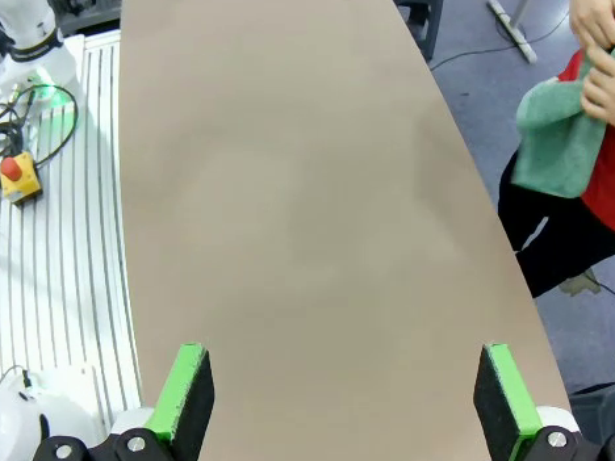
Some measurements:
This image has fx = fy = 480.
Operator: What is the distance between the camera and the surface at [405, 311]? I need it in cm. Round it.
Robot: 67 cm
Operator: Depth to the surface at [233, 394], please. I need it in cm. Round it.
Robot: 61 cm
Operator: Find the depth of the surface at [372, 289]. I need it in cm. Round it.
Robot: 68 cm
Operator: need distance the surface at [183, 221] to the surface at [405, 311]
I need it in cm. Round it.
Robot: 36 cm
